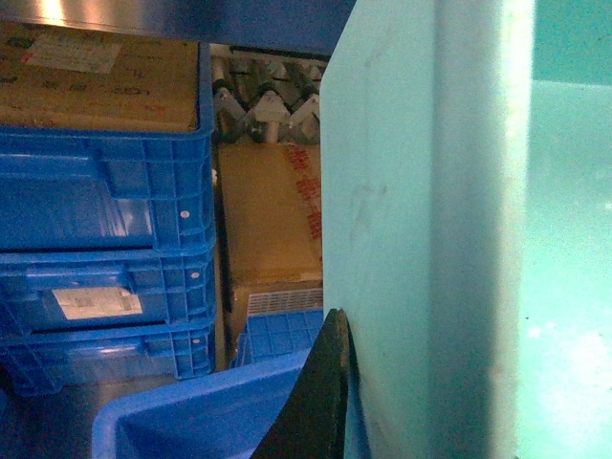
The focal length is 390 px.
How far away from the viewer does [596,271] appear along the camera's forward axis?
16.1 cm

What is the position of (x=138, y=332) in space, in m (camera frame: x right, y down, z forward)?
(-0.256, 0.137, 0.561)

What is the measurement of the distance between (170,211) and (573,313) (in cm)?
39.4

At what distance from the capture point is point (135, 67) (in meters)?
0.51

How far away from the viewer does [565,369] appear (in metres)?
0.15

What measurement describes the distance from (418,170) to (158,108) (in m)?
0.44

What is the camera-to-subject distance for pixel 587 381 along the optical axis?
0.16 metres

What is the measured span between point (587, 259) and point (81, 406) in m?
0.72

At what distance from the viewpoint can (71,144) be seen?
1.195 feet

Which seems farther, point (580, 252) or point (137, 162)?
point (137, 162)

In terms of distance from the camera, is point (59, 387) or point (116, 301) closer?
point (116, 301)

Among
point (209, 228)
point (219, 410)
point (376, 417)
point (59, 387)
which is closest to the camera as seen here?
point (376, 417)

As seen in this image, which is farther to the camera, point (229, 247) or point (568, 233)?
point (229, 247)

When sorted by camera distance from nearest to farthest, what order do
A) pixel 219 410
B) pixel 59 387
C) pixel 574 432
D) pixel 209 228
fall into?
pixel 574 432 → pixel 219 410 → pixel 209 228 → pixel 59 387

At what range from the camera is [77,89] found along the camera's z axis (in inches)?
17.11

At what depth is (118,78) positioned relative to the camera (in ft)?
1.54

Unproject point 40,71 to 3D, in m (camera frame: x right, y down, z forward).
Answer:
(-0.317, -0.194, 0.448)

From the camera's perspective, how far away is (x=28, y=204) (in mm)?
393

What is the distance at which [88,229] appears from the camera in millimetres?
432

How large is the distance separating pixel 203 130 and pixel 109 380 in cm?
46.5

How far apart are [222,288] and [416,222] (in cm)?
68.7

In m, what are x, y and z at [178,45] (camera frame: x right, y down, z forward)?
(-0.204, -0.290, 0.580)

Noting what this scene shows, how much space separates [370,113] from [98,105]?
43.2cm
